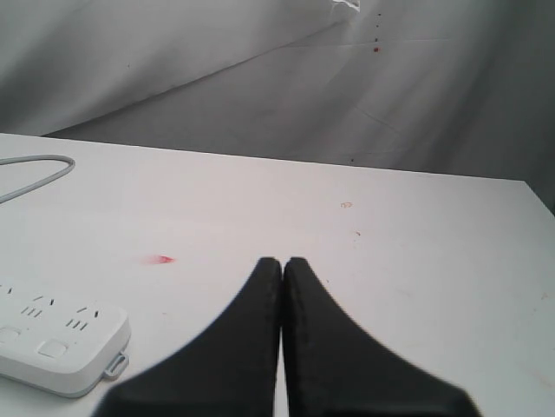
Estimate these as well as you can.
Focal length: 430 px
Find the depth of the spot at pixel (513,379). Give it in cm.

33.8cm

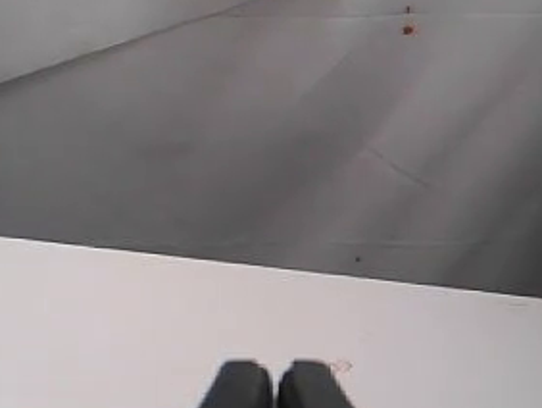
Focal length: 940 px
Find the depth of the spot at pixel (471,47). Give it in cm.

88.8cm

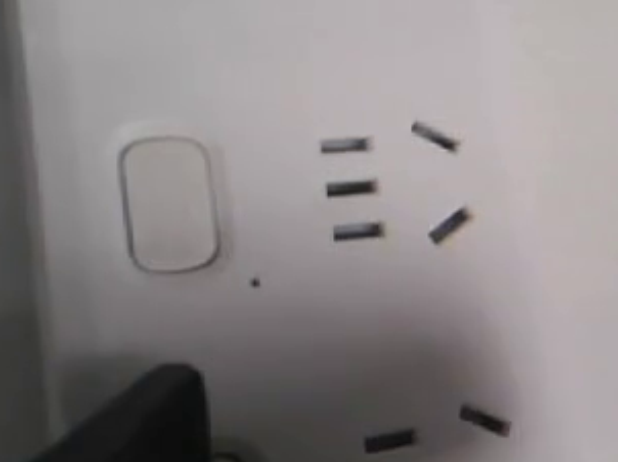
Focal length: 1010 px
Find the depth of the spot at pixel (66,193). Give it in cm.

12.6cm

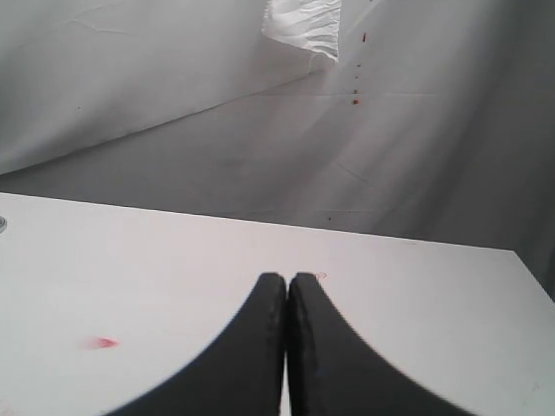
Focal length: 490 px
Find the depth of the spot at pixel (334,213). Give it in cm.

97.3cm

